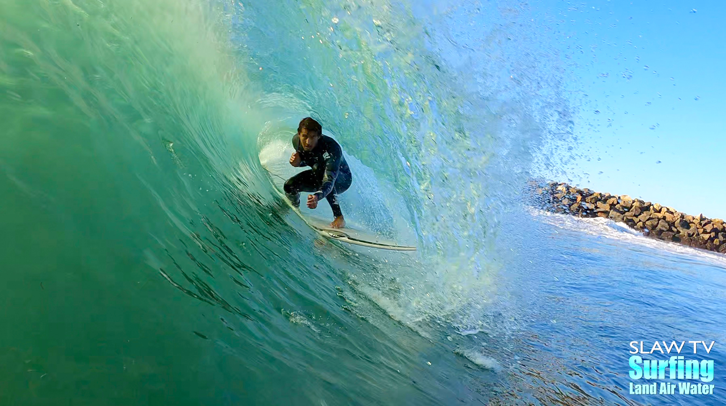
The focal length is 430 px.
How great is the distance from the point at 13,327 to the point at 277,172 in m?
4.60

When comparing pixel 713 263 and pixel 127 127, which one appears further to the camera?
pixel 713 263

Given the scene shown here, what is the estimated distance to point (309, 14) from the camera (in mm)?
4738

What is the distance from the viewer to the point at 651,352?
5.46m

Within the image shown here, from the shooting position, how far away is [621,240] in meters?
21.2

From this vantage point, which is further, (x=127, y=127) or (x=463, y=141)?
(x=463, y=141)

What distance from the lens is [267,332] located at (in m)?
2.68

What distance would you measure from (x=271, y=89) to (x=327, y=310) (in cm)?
397

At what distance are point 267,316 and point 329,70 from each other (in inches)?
131

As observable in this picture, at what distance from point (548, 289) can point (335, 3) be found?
18.9 feet

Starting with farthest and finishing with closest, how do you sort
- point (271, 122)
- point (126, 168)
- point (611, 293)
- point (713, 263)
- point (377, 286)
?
point (713, 263)
point (611, 293)
point (271, 122)
point (377, 286)
point (126, 168)

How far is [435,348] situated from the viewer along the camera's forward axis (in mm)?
3746

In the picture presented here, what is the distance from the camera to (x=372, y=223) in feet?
21.0

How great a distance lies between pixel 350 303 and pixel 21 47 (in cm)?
291

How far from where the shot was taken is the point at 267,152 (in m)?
6.66

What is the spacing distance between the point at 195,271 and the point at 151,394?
36.5 inches

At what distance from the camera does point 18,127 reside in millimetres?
2410

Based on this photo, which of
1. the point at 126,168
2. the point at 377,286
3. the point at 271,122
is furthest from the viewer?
the point at 271,122

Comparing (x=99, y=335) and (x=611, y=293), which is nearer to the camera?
(x=99, y=335)

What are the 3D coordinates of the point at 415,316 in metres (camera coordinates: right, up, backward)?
(0.50, -1.09, -4.13)

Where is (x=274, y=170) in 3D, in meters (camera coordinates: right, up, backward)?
(-1.30, 0.48, -6.31)

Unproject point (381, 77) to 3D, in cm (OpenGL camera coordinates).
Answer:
(21, 139, -475)

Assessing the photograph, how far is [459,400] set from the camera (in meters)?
3.13
